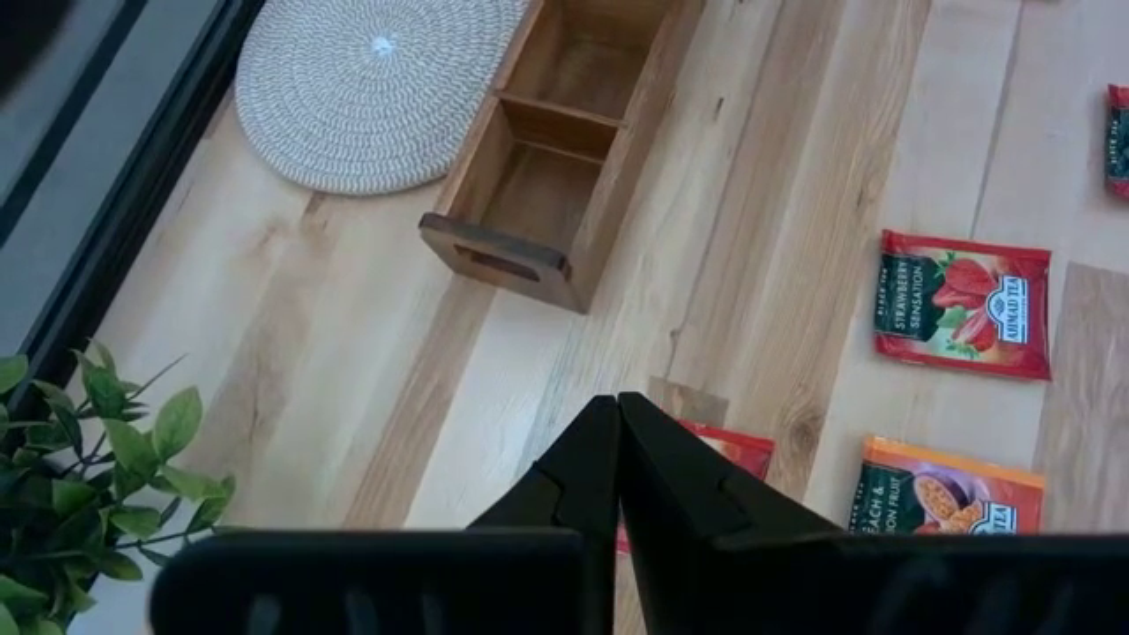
- In terms of the image's left and right, which way does the red tea packet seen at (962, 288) go to reach the round white woven disc?
= left
- In this photo, with respect to the dark green label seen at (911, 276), does the brown wooden three-part tray seen at (618, 50) appear left or right?
= left
- To head to the brown wooden three-part tray seen at (618, 50), should the dark green label move down or up in the image?
= up
- Does the dark green label measure wider than 0.06 m?
= no
- To get the brown wooden three-part tray seen at (618, 50) onto the red tea packet, is the required image direction down or up?
= down
